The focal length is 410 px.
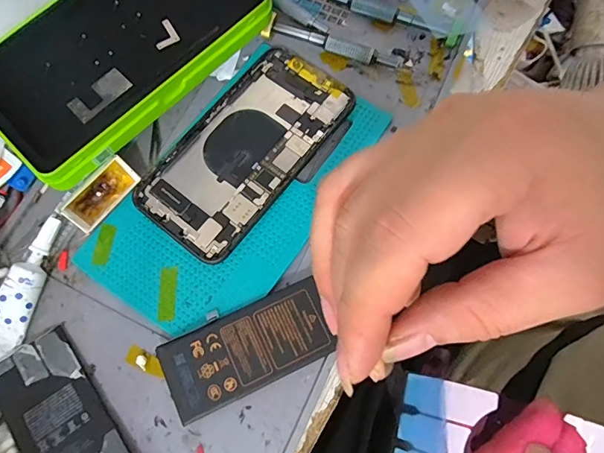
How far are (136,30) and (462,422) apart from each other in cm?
29.1

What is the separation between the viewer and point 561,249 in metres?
0.12

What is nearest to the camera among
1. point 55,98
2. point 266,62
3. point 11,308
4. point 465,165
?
point 465,165

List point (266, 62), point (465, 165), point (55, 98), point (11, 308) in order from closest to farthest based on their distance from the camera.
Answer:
point (465, 165) → point (11, 308) → point (55, 98) → point (266, 62)

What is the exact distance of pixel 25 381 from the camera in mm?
221

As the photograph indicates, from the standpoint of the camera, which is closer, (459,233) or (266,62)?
(459,233)

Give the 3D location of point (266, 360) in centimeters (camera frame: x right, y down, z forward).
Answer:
(-2.0, 7.5, 23.0)

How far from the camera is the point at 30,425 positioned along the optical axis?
21.1cm

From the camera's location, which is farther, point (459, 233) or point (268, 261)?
point (268, 261)

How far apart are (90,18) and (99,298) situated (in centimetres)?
18.8

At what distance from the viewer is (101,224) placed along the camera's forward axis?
25.3 cm

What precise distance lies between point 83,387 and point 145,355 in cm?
3.7

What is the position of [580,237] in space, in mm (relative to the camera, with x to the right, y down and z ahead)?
(79, 3, 121)

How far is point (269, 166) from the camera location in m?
0.26

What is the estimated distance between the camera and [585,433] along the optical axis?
17.1 centimetres

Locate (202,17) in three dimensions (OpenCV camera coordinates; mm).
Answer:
(-67, -140, 274)

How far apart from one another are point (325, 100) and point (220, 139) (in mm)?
75

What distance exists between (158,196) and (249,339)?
10.5 centimetres

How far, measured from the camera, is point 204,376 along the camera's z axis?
22.5cm

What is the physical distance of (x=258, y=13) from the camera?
272 mm

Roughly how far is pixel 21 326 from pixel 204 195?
132mm

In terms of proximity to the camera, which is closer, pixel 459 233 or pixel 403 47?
pixel 459 233

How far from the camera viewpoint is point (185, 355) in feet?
0.75
